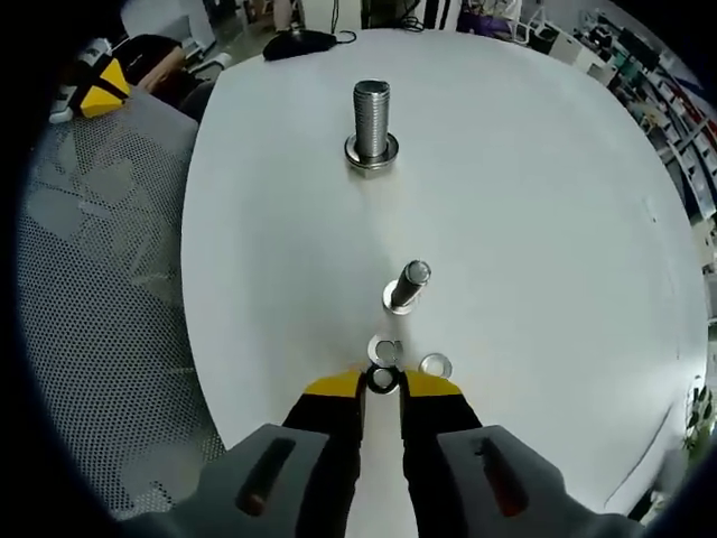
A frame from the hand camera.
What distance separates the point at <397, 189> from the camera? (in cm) around 15.1 centimeters
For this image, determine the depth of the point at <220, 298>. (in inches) around 5.2 inches
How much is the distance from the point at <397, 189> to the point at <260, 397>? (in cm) around 15.9 centimeters
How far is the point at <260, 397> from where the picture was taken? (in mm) around 116 millimeters
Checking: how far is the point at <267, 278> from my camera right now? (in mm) around 135 millimeters
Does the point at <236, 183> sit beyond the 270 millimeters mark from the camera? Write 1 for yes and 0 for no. 0
